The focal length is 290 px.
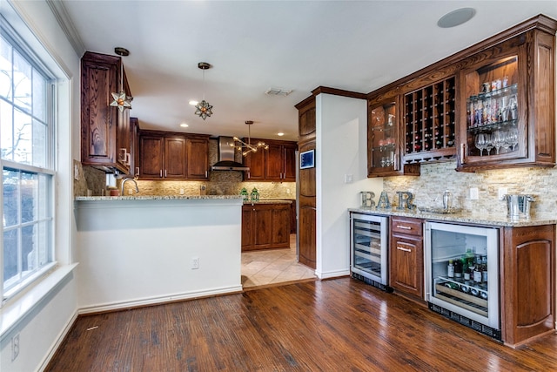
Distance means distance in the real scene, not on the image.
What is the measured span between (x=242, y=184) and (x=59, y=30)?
5.14 metres

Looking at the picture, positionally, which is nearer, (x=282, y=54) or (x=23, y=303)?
(x=23, y=303)

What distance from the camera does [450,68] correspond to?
2855mm

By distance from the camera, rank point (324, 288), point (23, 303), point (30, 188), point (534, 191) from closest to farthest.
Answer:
point (23, 303), point (30, 188), point (534, 191), point (324, 288)

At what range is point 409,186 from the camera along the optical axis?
3701 millimetres

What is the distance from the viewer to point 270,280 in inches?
144

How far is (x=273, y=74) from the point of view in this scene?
3266 mm

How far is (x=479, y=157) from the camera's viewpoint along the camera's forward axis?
8.53 ft

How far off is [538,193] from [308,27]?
2.36 metres

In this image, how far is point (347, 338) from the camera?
87.6 inches

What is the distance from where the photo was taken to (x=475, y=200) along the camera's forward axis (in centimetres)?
292

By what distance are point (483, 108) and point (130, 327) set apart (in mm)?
3601

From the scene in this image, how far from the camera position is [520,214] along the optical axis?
7.88ft

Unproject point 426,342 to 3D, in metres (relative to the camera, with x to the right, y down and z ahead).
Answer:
(1.10, 1.17, 2.15)

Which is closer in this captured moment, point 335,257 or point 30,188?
point 30,188

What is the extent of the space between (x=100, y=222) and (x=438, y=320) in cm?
318

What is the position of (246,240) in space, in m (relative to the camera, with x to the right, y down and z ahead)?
(-0.60, 1.04, 5.49)

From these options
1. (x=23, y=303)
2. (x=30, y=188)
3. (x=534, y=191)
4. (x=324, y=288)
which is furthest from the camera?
(x=324, y=288)

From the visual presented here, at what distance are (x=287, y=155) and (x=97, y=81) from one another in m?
4.99

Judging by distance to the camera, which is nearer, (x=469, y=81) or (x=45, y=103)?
(x=45, y=103)

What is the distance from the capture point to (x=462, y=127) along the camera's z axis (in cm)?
271

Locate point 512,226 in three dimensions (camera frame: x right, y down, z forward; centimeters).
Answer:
(169, 30, 209)

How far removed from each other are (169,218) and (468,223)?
2.74m
